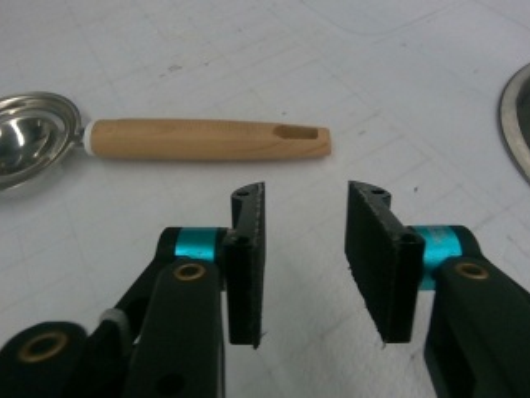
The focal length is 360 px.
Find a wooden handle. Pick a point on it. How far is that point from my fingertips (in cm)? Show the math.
Where the fingertips would meet: pixel (297, 219), depth ≈ 11.2 cm
Wooden handle: pixel (125, 138), depth ≈ 17.5 cm
Ahead = object depth - fingertip depth = 17.5 - 11.2 = 6.3 cm
Right of the fingertips ≈ -7.9 cm
Down from the fingertips ≈ -3.6 cm
Straight-line distance = √(ahead² + right² + down²) = √(6.3² + (-7.9)² + (-3.6)²) = 10.7 cm
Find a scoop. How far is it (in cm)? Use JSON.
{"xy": [17, 135], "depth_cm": 19.8}
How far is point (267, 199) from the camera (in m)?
0.171
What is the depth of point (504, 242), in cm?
15.2
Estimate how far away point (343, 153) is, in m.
0.184
